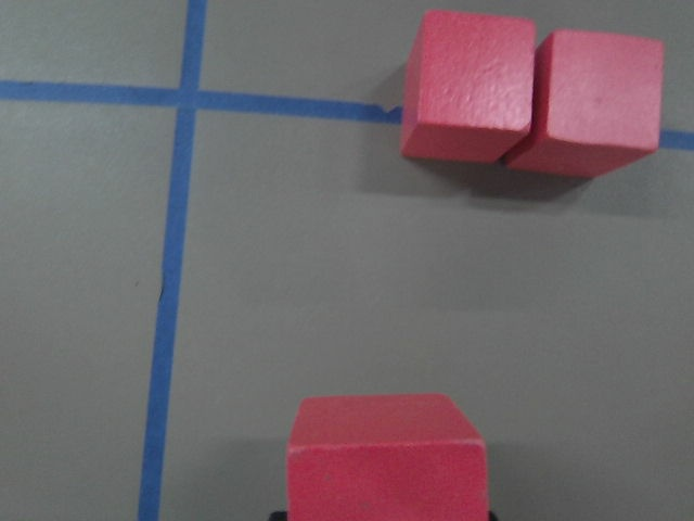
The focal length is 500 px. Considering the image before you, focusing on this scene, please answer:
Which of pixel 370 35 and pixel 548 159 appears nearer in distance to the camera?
pixel 548 159

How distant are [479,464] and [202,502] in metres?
0.164

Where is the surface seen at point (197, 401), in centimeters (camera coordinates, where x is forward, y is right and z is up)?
(24.5, -7.3, -6.7)

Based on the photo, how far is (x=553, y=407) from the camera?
252 millimetres

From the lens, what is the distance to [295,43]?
0.854 ft

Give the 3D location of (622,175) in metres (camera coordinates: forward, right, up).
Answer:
(0.259, 0.142, 0.045)

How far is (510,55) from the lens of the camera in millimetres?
208

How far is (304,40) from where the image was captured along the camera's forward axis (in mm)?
261

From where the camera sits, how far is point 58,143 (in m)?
0.249

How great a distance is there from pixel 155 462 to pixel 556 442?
196 millimetres

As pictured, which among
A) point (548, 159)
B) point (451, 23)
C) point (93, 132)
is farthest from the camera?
point (93, 132)

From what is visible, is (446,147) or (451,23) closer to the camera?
(451,23)

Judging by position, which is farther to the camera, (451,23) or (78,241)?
(78,241)

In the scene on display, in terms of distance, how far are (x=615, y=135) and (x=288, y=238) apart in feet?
0.500

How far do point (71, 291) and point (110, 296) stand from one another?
0.019 meters

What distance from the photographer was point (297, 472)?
13.0 cm

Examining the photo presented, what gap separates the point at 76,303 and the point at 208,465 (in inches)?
3.99

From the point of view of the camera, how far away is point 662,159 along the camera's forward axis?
0.853 ft

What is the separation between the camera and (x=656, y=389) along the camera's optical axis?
25.4 centimetres

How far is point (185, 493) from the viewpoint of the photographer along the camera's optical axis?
241 millimetres

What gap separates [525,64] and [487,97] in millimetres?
21

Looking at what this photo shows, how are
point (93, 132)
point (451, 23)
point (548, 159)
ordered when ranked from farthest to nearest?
point (93, 132) > point (548, 159) > point (451, 23)

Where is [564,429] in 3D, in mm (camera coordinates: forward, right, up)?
(252, 109, -83)
